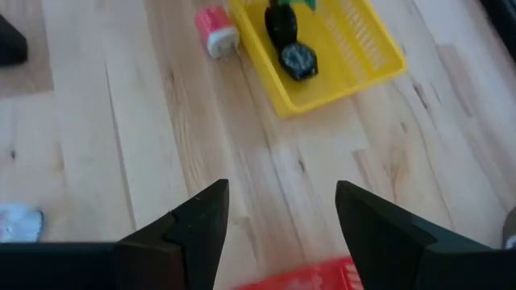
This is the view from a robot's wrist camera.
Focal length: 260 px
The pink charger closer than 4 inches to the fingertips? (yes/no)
No
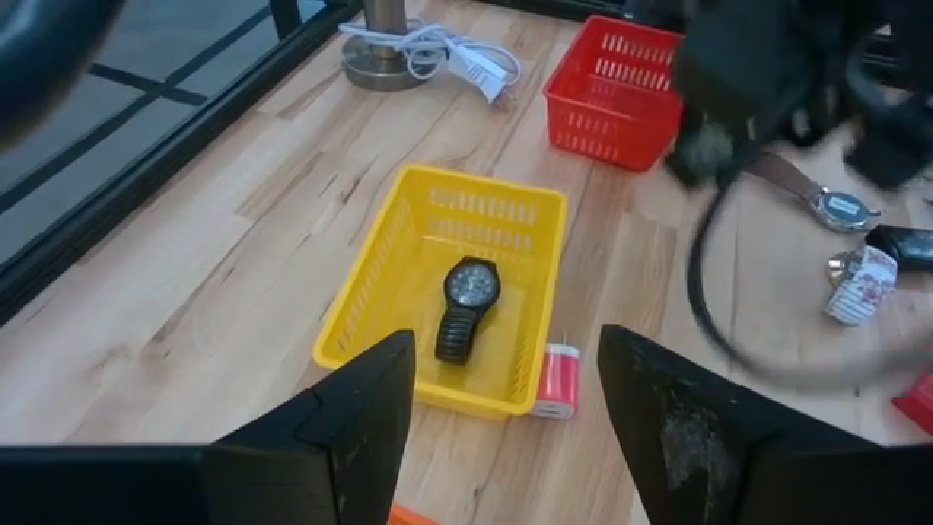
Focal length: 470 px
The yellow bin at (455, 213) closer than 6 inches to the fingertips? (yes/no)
No
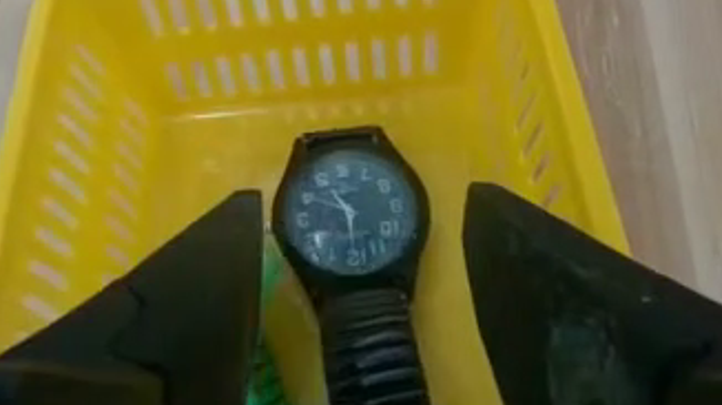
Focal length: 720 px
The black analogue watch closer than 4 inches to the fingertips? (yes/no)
Yes
